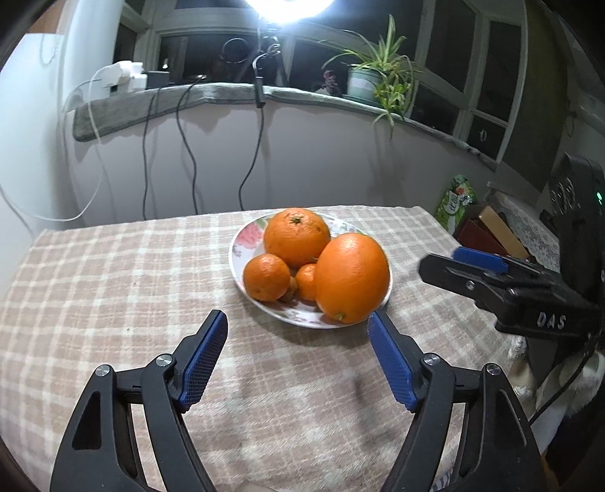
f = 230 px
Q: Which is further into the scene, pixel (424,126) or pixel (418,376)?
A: pixel (424,126)
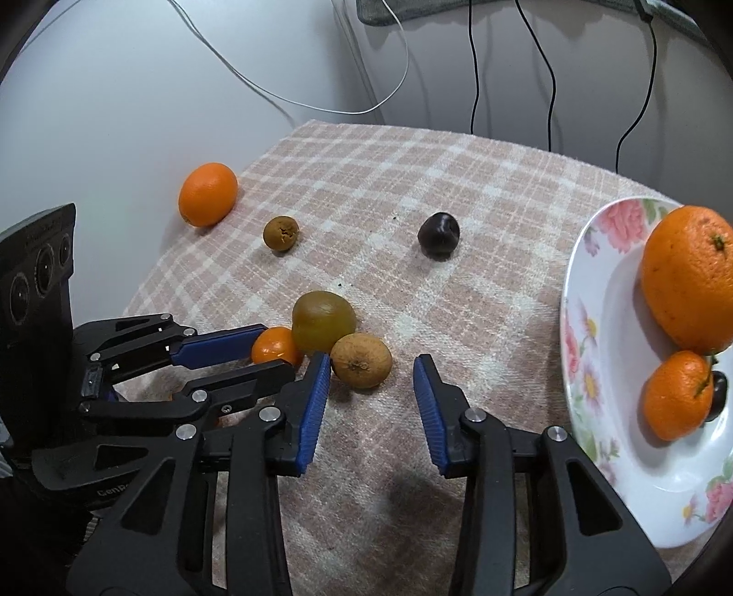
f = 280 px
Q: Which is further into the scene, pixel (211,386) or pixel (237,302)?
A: pixel (237,302)
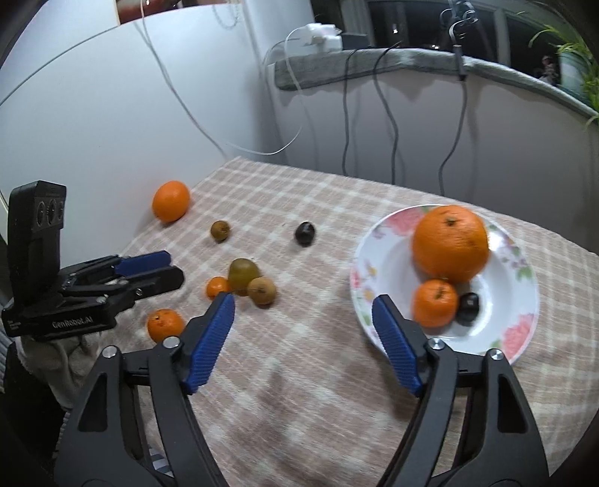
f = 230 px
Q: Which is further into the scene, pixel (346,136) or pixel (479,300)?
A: pixel (346,136)
